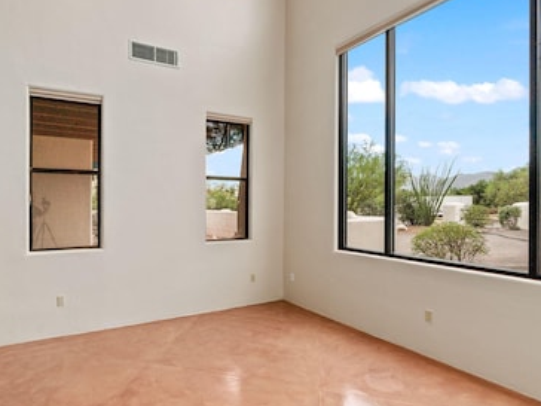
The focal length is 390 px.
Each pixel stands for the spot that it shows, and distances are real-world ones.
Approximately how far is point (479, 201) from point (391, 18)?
2.03 metres

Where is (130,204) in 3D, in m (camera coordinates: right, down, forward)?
(-1.63, 0.02, 4.33)

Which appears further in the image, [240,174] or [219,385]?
[240,174]

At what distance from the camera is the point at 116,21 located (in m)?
4.26

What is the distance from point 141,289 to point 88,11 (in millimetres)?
3148

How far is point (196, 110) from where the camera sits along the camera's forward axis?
4.90 metres

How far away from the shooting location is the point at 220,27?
5123 millimetres

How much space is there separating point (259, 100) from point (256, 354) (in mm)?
3372

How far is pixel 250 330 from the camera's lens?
14.3ft

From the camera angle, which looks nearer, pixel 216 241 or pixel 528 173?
pixel 528 173

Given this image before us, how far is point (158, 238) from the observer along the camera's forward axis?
14.9 ft

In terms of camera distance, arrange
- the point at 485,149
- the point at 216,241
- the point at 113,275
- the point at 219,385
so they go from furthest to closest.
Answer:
the point at 216,241 > the point at 113,275 > the point at 485,149 > the point at 219,385

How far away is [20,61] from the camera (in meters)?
3.65

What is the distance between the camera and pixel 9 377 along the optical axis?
2.89 metres

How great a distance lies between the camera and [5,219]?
354cm

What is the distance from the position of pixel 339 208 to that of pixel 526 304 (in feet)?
7.21

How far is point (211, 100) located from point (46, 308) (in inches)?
123

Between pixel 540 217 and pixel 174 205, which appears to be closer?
pixel 540 217

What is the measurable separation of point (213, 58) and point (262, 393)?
13.0 feet

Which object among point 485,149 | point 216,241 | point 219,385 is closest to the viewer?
point 219,385

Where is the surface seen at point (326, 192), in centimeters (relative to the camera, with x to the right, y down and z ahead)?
(65, -13, 501)

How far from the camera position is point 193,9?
489cm

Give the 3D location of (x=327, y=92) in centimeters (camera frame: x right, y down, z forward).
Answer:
(67, -136, 502)
